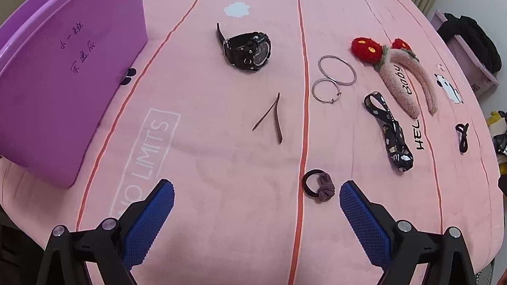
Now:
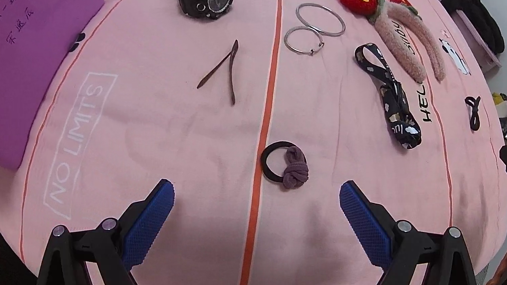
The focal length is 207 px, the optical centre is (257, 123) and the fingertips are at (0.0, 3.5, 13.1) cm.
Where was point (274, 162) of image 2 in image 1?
[311, 184]
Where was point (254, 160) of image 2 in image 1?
[298, 183]
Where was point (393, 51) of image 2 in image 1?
[393, 94]
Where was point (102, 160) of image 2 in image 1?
[177, 184]
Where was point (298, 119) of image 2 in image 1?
[325, 153]
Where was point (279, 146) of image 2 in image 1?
[314, 172]
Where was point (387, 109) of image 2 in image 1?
[387, 143]
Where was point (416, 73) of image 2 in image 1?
[411, 111]
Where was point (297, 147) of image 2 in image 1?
[326, 173]
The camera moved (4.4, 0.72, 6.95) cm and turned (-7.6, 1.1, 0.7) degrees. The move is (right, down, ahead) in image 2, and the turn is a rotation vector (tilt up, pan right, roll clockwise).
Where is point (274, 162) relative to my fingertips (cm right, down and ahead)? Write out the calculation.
Same point in image 1: (311, 184)
Lens distortion: too large to triangulate
Depth: about 16.1 cm
Right of the camera = (x - centre x) * depth / focal length = (274 - 257) * 16.1 / 207 = 1.3 cm
Down from the camera = (y - centre y) * depth / focal length = (162 - 123) * 16.1 / 207 = 3.0 cm
From the fingertips = (right, down, depth) - fingertips = (1.3, 3.0, 16.1) - (0.0, 3.5, 13.1) = (1.3, -0.5, 3.0) cm
Would closing now pinch that exact spot? no
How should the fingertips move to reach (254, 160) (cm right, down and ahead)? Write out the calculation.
Same point in image 1: (298, 183)
Lens distortion: small
Without the rotation = (298, 183) rotated by (7.6, -1.1, -0.7) degrees = (293, 154)
Parallax in x = 293 - 254 = 39 px
Pixels from centre = 293 - 257 = 36 px
Depth = (focal length * move right - pixels from centre * move ahead) / parallax = (207 * 4.4 - 36 * 6.95) / 39 = (910.8 - 250.2) / 39 = 660.6 / 39 = 16.9 cm
Right of the camera = (x - centre x) * depth / focal length = (254 - 257) * 16.9 / 207 = -0.2 cm
Down from the camera = (y - centre y) * depth / focal length = (160 - 123) * 16.9 / 207 = 3.0 cm
From the fingertips = (right, down, depth) - fingertips = (-0.2, 3.0, 16.9) - (0.0, 3.5, 13.1) = (-0.2, -0.5, 3.8) cm
Would closing now pinch that exact spot? no
